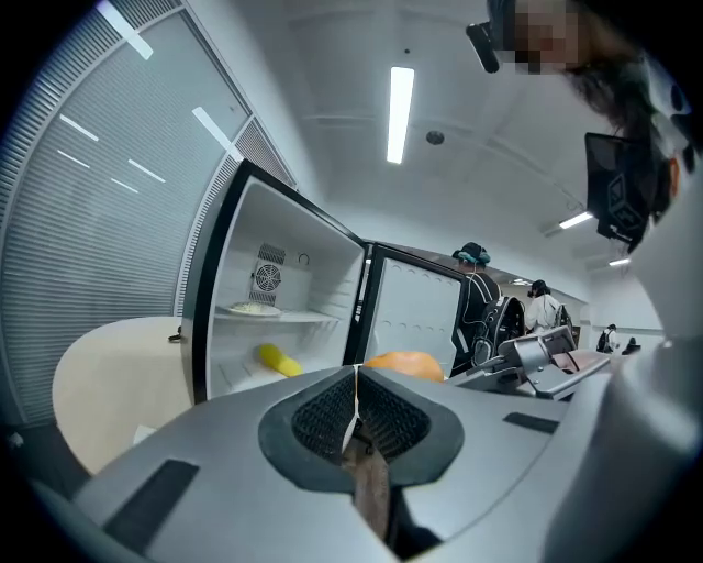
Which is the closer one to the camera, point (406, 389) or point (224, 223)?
point (406, 389)

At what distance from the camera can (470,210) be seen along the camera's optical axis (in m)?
2.472

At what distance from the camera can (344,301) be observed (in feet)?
1.662

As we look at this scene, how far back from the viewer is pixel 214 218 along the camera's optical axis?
200 millimetres

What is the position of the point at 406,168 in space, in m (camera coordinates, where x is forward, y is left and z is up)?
(2.566, -0.979, 2.055)

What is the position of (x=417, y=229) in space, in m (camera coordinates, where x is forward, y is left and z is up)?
(2.649, -1.115, 0.913)

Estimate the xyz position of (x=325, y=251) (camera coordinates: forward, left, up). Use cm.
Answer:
(54.9, 9.1, 10.6)

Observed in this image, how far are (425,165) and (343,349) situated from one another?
10.460ft

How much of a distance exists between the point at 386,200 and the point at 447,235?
124.1 centimetres

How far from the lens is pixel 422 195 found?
263.3 cm

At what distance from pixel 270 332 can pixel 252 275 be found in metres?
0.190

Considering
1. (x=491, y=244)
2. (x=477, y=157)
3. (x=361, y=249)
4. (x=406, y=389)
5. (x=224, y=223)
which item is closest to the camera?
(x=406, y=389)

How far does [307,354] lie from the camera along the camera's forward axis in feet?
1.771

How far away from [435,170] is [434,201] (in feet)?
1.851

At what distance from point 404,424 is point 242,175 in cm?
33.6

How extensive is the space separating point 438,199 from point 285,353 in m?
3.216

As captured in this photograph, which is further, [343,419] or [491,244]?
[491,244]

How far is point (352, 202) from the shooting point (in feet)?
9.436

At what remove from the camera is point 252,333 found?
0.433m

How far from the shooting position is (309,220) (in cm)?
34.6

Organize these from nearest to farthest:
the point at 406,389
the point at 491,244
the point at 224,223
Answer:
the point at 406,389 < the point at 224,223 < the point at 491,244

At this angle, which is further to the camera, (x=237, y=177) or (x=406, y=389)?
(x=237, y=177)

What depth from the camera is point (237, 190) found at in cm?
20.3
